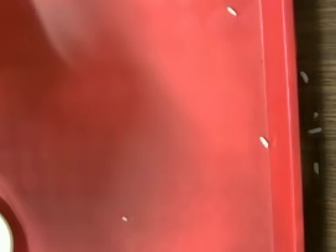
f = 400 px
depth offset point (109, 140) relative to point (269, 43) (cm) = 4
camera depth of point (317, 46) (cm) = 20
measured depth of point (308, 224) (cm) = 20
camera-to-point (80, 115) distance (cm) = 24
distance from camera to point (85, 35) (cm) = 24
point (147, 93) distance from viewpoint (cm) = 23
